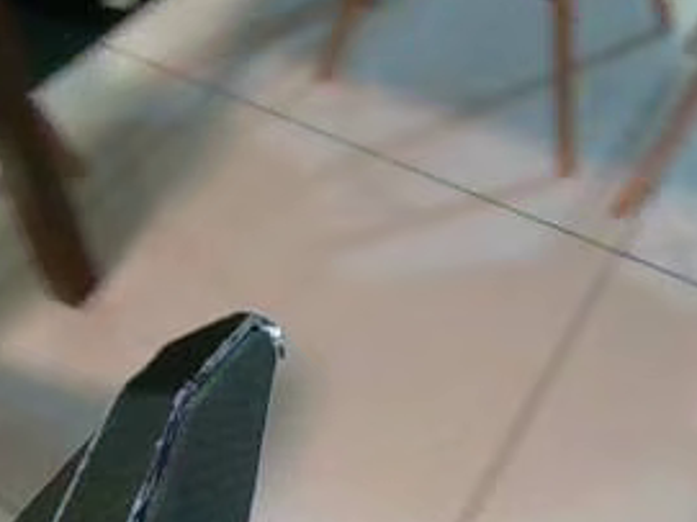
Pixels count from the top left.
| the spot at 505,410 camera depth | 107cm |
| the spot at 592,212 camera depth | 122cm |
| the spot at 474,495 camera depth | 101cm |
| the spot at 194,425 camera depth | 9cm |
| the spot at 106,492 camera depth | 8cm |
